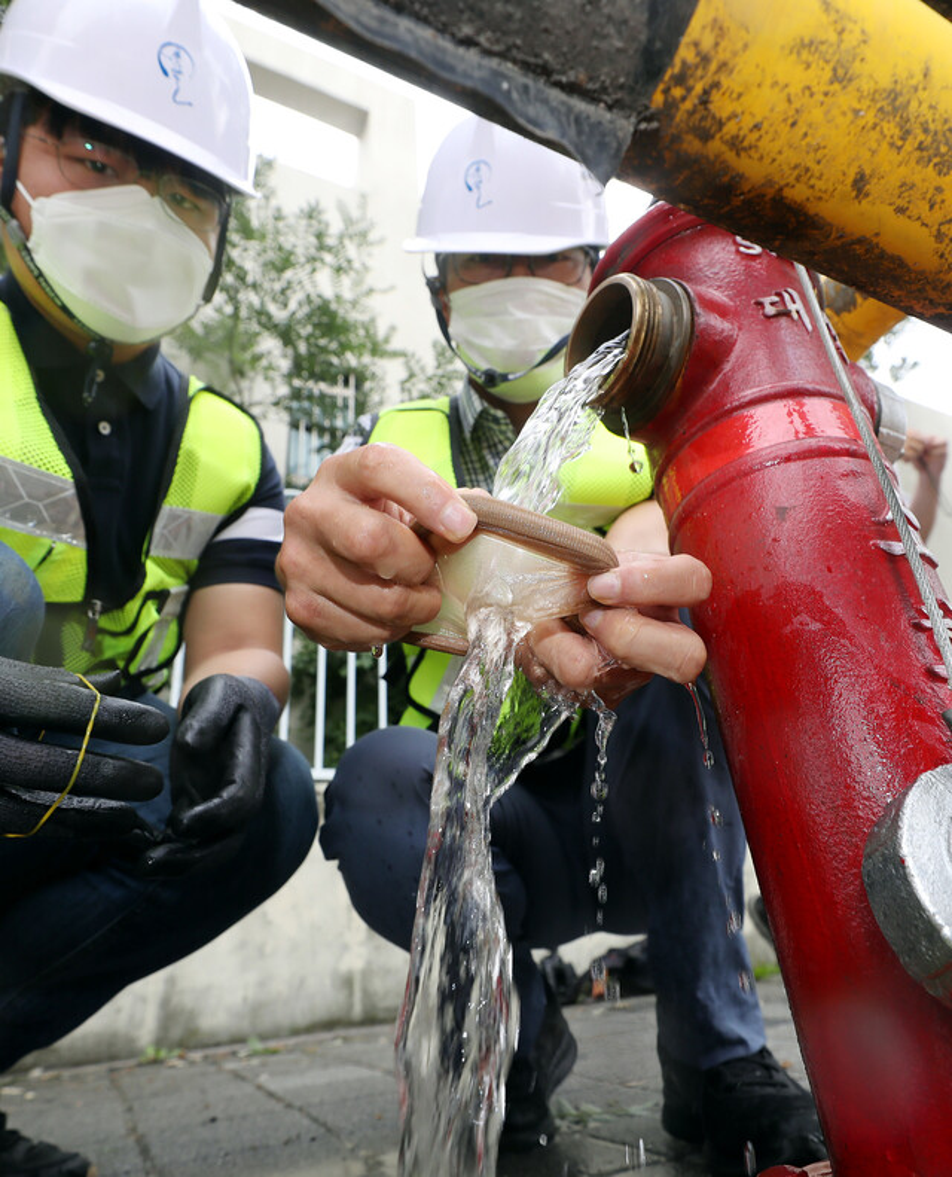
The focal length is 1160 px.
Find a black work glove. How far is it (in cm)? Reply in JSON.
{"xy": [216, 773], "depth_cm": 86.3}
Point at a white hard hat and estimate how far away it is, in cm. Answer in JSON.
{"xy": [506, 197], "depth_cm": 113.6}
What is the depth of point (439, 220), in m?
1.158
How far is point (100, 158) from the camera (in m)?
1.004
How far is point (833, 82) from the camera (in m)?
0.501
